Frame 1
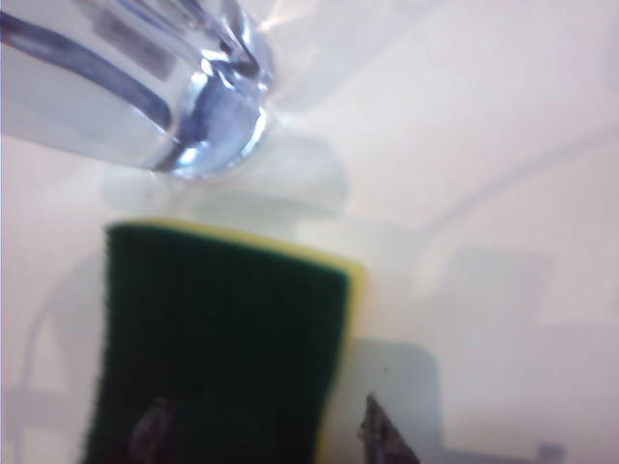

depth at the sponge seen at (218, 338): 150mm
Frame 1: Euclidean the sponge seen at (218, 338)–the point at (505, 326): 91mm
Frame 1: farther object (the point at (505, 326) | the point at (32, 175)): the point at (32, 175)
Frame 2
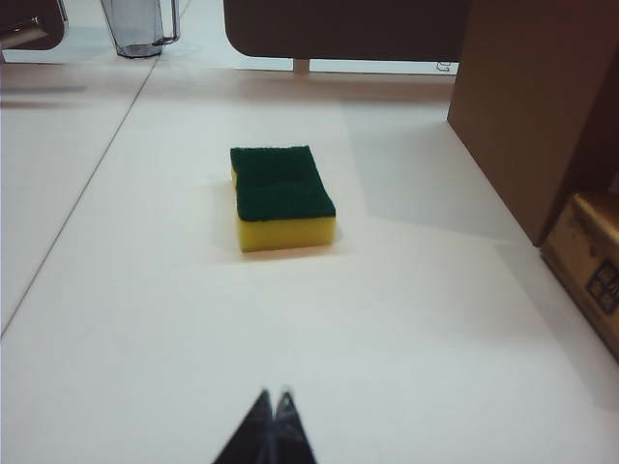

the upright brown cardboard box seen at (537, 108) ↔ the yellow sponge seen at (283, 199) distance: 203mm
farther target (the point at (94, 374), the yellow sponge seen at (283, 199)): the yellow sponge seen at (283, 199)
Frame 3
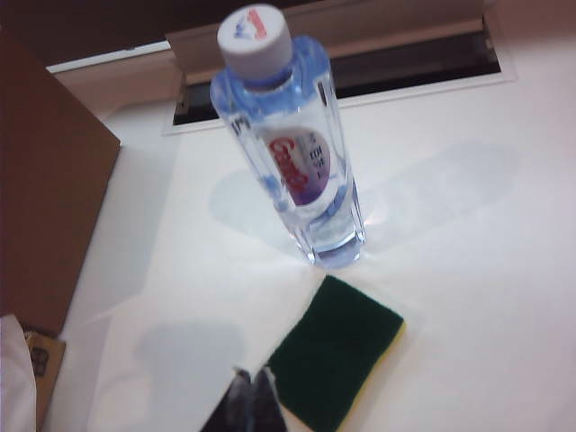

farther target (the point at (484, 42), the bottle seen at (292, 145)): the point at (484, 42)
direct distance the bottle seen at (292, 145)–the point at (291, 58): 41mm
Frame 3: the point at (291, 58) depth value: 188mm
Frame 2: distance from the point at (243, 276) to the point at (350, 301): 74mm
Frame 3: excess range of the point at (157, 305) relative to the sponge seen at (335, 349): 83mm
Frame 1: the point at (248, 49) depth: 132mm
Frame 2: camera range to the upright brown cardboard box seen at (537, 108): 331mm
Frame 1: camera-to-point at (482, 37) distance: 129mm
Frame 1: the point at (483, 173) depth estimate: 129mm
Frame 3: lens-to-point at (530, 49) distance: 428mm
